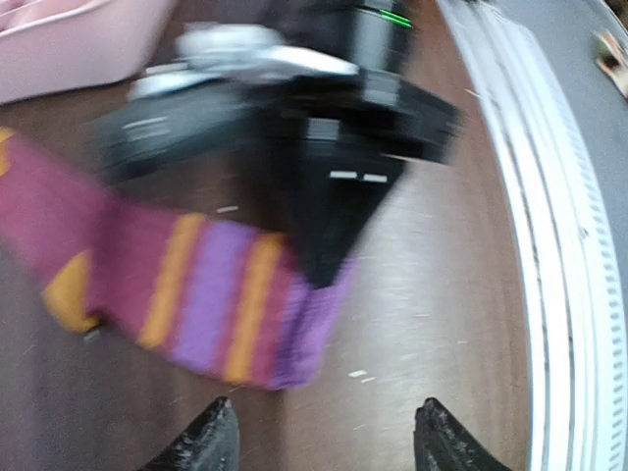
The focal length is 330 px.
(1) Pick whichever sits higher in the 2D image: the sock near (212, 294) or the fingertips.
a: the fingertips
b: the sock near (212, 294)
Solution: b
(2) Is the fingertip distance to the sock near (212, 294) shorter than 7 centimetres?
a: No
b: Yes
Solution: a
